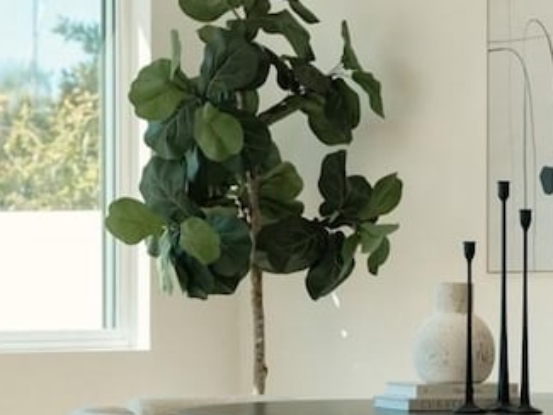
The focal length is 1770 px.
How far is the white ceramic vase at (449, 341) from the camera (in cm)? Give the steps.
Edges: (453, 282), (453, 386)
Real size ~ 26.1 cm
Size in pixels = 386 - 282 = 104 px
Depth = focal length * real size / size in pixels = 1770 * 26.1 / 104 = 444.2 cm
